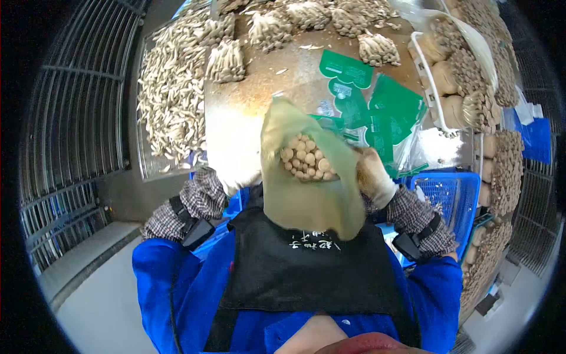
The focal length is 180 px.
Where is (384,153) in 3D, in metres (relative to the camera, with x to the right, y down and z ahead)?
(0.342, -0.088, 0.610)

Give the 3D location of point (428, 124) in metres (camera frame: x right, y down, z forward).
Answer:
(0.564, -0.220, 0.574)

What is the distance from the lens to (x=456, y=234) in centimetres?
76.1

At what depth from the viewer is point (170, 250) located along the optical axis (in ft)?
0.746

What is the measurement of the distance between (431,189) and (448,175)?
5.97 inches

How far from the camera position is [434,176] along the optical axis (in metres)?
0.797

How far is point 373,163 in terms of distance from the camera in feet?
1.084

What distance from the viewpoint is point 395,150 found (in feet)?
1.987

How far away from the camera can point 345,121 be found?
581mm

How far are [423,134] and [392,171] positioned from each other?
0.700 feet

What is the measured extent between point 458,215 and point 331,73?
1.110 m

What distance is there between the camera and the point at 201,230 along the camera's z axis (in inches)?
11.33

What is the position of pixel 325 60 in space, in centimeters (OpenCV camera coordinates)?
(11.8, -41.7, 54.6)

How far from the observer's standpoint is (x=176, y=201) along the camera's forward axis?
29.3 centimetres

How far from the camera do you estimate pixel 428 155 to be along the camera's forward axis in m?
0.604
